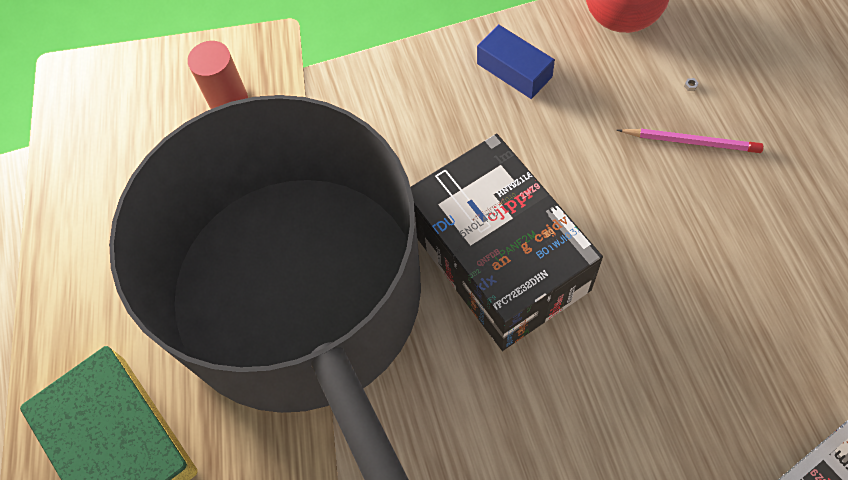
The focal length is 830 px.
The camera sees the pot located at (x=276, y=259) at a depth of 65.1 cm.
From the look of it, the spot at pixel (x=573, y=205) is 66.3 cm from the camera.
The depth at the cylinder located at (x=216, y=73) is 66.5 cm.
The 3D distance between the block located at (x=515, y=61) and the pencil located at (x=695, y=140) comes to 16.0 cm.
The actual distance between the cylinder located at (x=216, y=73) and the pot located at (x=276, y=259) is close to 15.8 cm.
The camera is separated from the spot at pixel (x=387, y=333) by 55.8 cm.
